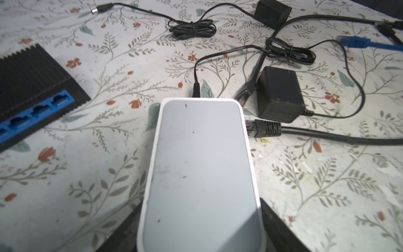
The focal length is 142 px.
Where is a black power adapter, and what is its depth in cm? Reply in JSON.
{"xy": [279, 93], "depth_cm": 13.2}
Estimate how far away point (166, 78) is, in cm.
16.8
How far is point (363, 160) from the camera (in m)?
0.132
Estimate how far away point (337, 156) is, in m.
0.133
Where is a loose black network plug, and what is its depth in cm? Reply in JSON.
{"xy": [264, 128], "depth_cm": 12.8}
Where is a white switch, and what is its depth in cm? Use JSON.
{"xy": [201, 163], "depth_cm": 9.4}
